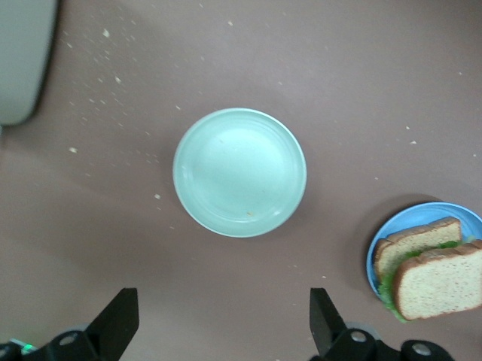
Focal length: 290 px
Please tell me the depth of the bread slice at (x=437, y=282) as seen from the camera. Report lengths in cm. 42.1 centimetres
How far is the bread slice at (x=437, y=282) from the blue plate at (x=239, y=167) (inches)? 13.3 inches
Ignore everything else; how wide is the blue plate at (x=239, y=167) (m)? 0.200 metres
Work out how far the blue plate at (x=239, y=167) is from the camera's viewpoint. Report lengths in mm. 456 millimetres
